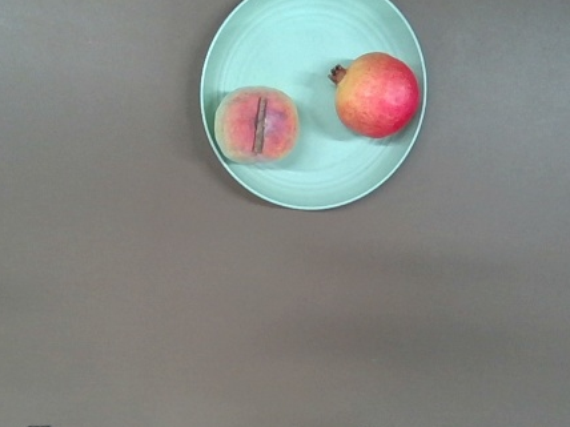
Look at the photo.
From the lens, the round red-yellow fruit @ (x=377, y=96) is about 47.0 centimeters away.
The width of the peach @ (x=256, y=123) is 7.4 centimeters.
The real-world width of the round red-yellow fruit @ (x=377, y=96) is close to 7.5 centimeters.
